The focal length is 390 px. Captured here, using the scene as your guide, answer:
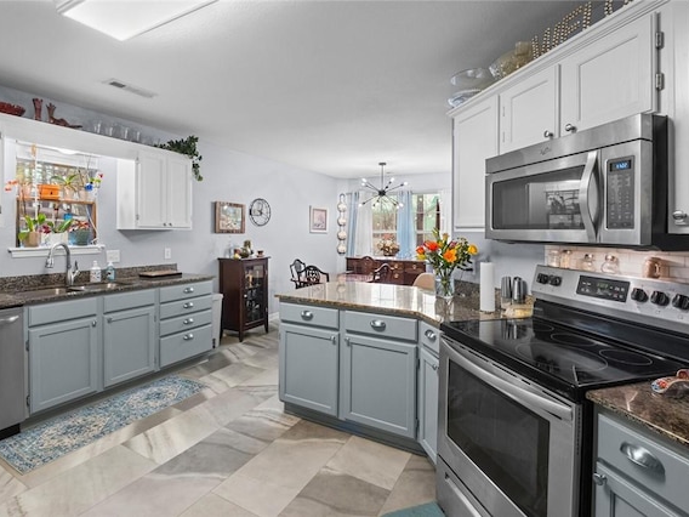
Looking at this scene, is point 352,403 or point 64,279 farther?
point 64,279

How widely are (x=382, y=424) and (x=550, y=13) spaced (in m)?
2.56

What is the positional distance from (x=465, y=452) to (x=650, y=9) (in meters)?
1.91

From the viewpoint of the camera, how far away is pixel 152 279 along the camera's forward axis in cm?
398

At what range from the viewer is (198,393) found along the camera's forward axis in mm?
3441

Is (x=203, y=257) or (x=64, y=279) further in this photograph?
(x=203, y=257)

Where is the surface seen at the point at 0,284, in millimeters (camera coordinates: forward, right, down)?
(3178, -2770, 210)

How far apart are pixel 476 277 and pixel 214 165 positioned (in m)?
3.81

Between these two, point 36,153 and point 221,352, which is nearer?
point 36,153

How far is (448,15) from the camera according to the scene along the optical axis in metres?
2.15

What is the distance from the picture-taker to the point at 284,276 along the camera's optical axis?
6.68 meters

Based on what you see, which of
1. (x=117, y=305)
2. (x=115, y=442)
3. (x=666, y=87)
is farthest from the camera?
(x=117, y=305)

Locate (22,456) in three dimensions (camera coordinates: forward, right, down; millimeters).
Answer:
(2447, -1998, 1230)

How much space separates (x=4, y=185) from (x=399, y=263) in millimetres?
5806

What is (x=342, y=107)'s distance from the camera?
3690 millimetres

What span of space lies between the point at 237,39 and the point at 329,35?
567 mm

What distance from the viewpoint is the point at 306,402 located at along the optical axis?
9.35 feet

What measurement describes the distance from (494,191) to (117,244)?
369cm

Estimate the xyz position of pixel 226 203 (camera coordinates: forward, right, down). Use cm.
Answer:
(541, -162, -76)

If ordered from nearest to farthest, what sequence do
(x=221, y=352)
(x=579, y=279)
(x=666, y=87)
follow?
(x=666, y=87) < (x=579, y=279) < (x=221, y=352)

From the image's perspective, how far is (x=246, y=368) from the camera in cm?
410

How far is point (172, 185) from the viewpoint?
4.26m

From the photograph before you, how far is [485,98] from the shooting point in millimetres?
2349
